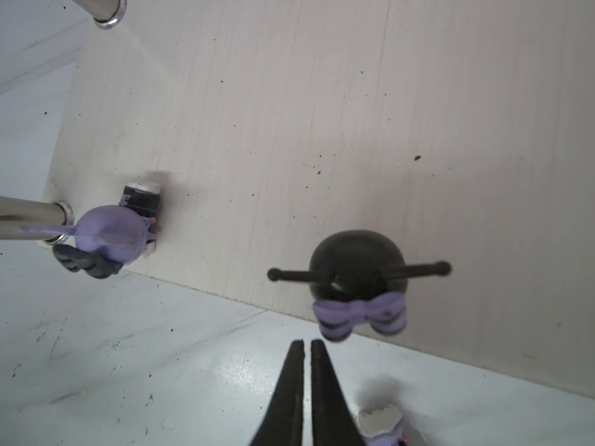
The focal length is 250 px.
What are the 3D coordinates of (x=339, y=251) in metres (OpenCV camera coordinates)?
(0.016, 0.010, 0.092)

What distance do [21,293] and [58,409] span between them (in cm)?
12.0

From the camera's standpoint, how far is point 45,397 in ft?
0.853

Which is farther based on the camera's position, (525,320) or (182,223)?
(182,223)

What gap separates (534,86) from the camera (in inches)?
4.72

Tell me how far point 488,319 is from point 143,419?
0.280 m

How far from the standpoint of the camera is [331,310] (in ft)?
0.273

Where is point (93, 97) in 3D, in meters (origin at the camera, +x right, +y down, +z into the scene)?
(-0.155, -0.089, 0.190)

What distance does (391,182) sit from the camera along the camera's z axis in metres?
0.134

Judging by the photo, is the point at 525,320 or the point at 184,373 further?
the point at 184,373

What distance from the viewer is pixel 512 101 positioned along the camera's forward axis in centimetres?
12.2

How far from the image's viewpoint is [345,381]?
194 mm

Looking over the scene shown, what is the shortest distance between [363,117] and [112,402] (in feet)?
1.023

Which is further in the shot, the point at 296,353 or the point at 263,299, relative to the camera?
the point at 263,299

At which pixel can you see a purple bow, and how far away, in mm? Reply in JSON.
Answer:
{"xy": [387, 311], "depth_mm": 79}

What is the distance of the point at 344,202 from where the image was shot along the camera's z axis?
139 millimetres

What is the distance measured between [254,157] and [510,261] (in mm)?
146

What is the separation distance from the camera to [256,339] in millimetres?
214
